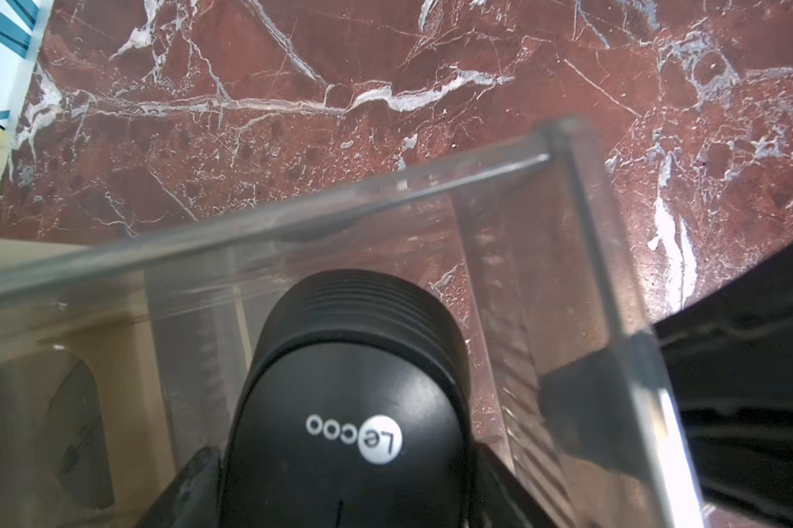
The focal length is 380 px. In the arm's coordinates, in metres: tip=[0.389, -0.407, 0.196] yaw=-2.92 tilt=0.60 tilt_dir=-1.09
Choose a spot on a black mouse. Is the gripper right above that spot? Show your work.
Black mouse: pixel (344, 377)
Going straight down, the gripper lands at: (340, 459)
Error right in the image ≈ 0.004 m
Error up in the image ≈ 0.022 m
Image right, in the arm's axes = (cos(yaw), sin(yaw)) = (cos(-2.92), sin(-2.92)) = (-0.976, -0.220)
Image up, in the arm's axes = (-sin(yaw), cos(yaw)) = (0.220, -0.976)
Move = error right * image right + error up * image up = 0.004 * (-0.976, -0.220) + 0.022 * (0.220, -0.976) = (0.001, -0.022) m
New position = tip + move = (0.389, -0.407) + (0.001, -0.022) = (0.390, -0.429) m
Length of the move = sqrt(0.001^2 + (-0.022)^2) = 0.022 m
Lined up (within 0.02 m)? 0.022 >= 0.02, so no
